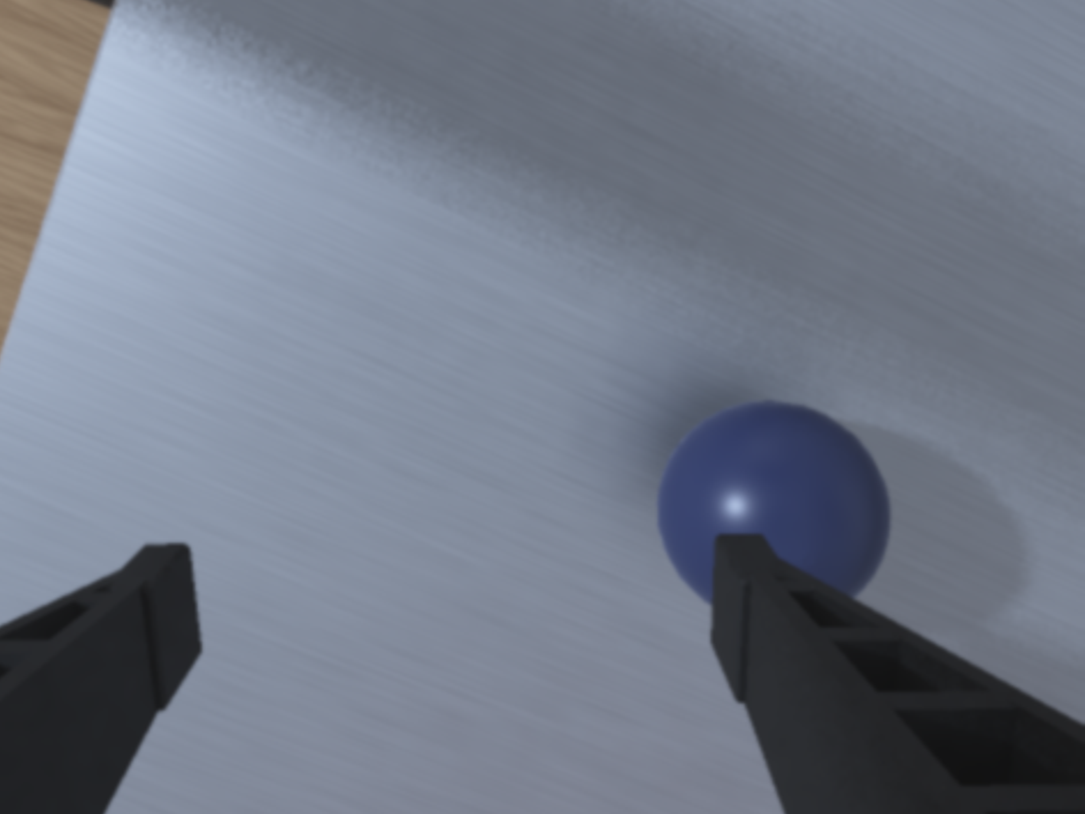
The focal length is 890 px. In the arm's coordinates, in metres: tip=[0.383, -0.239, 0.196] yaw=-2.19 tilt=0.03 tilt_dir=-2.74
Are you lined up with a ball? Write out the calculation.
Ball: at (775, 495)
Where the gripper would land: (470, 366)
Gap right in the image ≈ 0.081 m
Gap up in the image ≈ -0.023 m
Image right, in the arm's axes = (cos(yaw), sin(yaw)) = (cos(-2.19), sin(-2.19)) = (-0.580, -0.814)
Image up, in the arm's axes = (-sin(yaw), cos(yaw)) = (0.814, -0.580)
Move = gap right · image right + gap up · image up = 0.081 · (-0.580, -0.814) + (-0.023) · (0.814, -0.580) = (-0.066, -0.053) m
Goal = tip + move = (0.383, -0.239) + (-0.066, -0.053) = (0.317, -0.292) m
Length of the move = √((-0.066)² + (-0.053)²) = 0.085 m
Lined up (within 0.02 m)? 0.085 ≥ 0.02, so no
